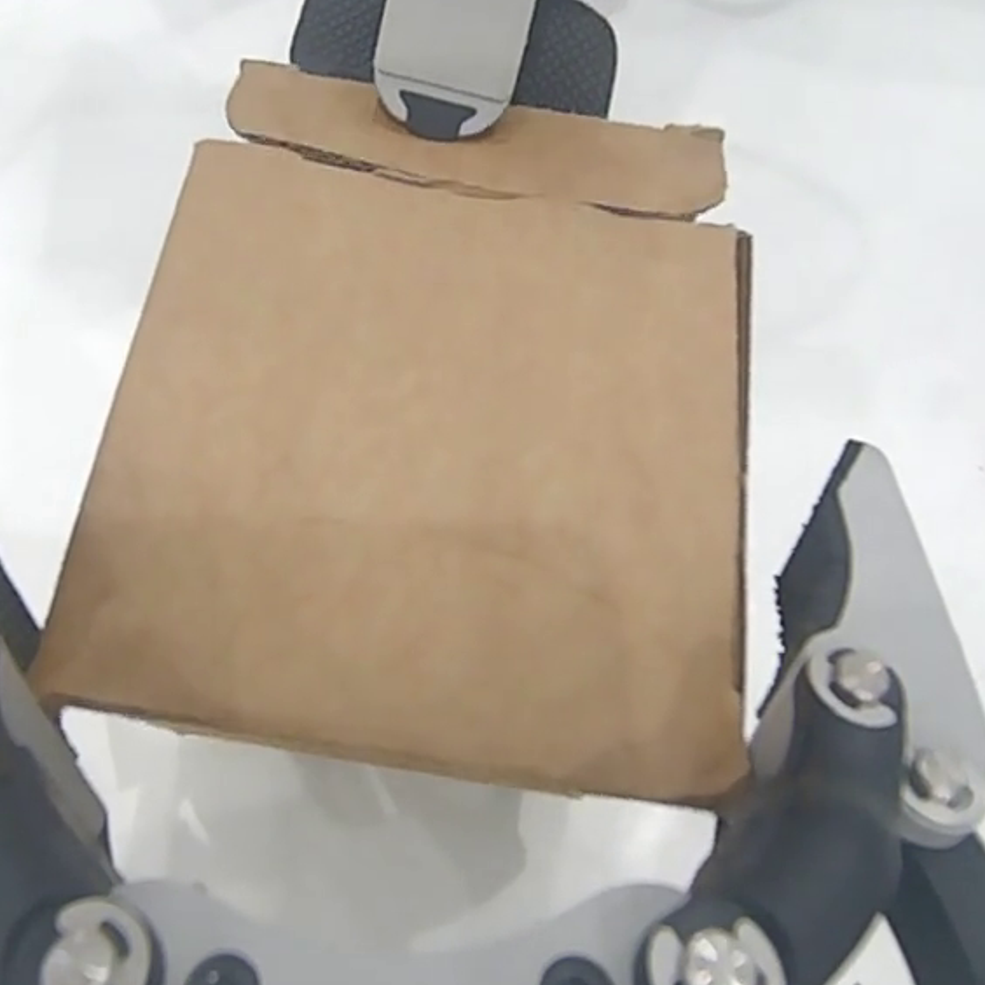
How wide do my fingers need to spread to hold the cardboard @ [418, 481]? 0.086 m
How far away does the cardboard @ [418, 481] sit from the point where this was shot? 0.112 m
